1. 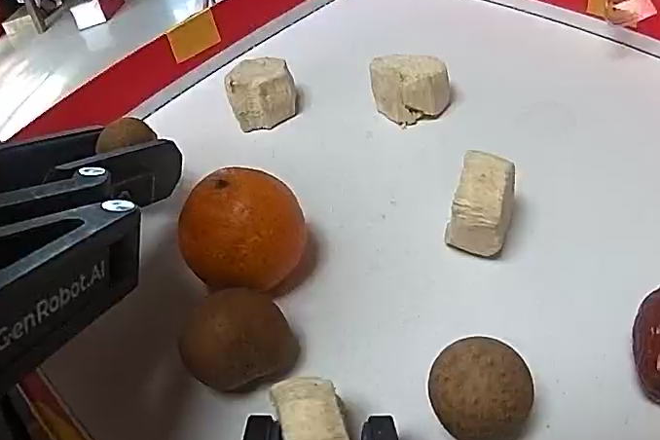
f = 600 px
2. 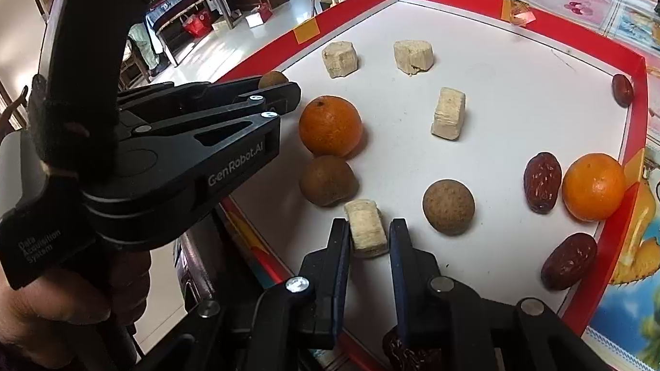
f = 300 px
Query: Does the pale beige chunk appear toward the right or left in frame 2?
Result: Right.
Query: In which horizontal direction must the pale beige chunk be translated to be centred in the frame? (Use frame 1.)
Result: Left.
